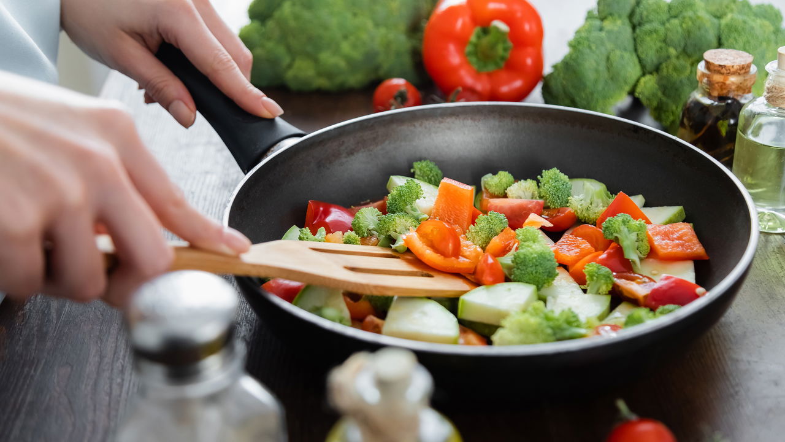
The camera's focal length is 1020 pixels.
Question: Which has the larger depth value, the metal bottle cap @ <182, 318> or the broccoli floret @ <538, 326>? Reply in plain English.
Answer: Between the metal bottle cap @ <182, 318> and the broccoli floret @ <538, 326>, the greater distance from the camera belongs to the broccoli floret.

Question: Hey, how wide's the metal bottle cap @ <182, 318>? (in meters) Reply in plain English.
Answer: A gripper closing on the metal bottle cap @ <182, 318> needs an opening of about 0.040 m.

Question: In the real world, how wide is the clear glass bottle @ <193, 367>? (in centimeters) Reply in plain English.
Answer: The width across the clear glass bottle @ <193, 367> works out to 6.4 cm.

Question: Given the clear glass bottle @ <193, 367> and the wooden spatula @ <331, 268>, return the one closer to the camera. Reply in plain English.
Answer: Looking at the clear glass bottle @ <193, 367> and the wooden spatula @ <331, 268>, what sits nearer the lens is the clear glass bottle.

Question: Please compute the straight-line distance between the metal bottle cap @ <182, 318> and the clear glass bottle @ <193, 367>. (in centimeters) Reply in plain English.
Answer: Straight-line distance, the metal bottle cap @ <182, 318> to the clear glass bottle @ <193, 367>: 1.9 cm.

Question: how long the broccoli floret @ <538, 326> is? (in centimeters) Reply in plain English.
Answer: The real-world length of the broccoli floret @ <538, 326> comes to approximately 4.4 cm.

